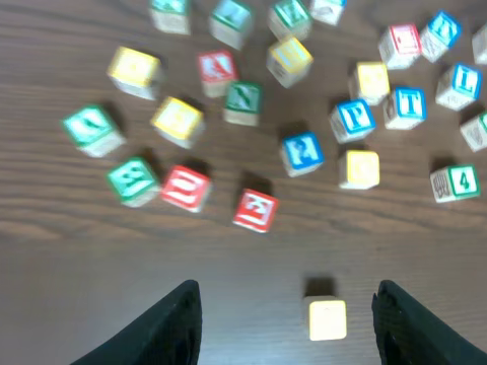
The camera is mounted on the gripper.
Is the yellow-faced cube near (177,121) small enough across to fit a 2 centimetres opening? Format: JSON
Answer: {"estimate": false}
How wide does the yellow-topped cube near (359,161) measure? [centimeters] Format: JSON
Answer: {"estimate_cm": 3.4}
From the camera, how far is the yellow-topped cube near (359,161)? [centimeters] Format: JSON
Answer: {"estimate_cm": 30.3}
Estimate the red-edged block near (258,204)'s real width, not how big it looks in the image. [centimeters] Format: JSON
Answer: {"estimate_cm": 3.1}
